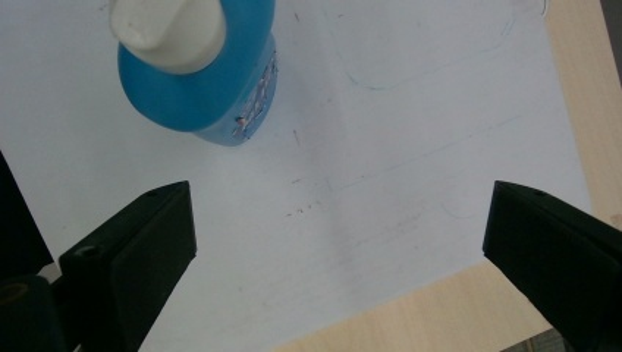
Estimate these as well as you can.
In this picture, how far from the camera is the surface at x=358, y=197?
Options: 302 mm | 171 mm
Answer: 302 mm
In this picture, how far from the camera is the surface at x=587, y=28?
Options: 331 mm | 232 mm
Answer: 331 mm
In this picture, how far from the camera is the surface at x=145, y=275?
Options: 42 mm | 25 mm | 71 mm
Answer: 71 mm
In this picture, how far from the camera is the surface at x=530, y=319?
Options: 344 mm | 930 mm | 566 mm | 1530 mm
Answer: 344 mm
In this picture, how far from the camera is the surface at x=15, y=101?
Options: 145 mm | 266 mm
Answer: 266 mm
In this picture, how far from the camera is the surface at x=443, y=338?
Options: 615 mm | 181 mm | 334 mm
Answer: 334 mm
